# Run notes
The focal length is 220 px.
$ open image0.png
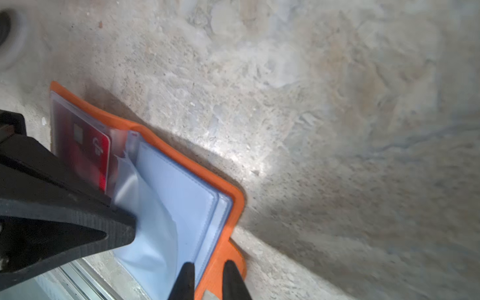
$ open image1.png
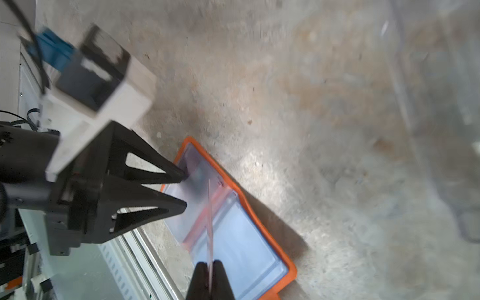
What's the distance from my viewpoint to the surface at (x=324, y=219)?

~17.0 cm

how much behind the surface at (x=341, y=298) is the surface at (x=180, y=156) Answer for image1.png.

~5.7 cm

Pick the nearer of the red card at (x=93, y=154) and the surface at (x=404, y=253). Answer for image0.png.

the surface at (x=404, y=253)

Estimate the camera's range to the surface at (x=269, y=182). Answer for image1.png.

~18.7 cm

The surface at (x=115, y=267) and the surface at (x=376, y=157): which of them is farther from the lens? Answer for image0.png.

the surface at (x=115, y=267)

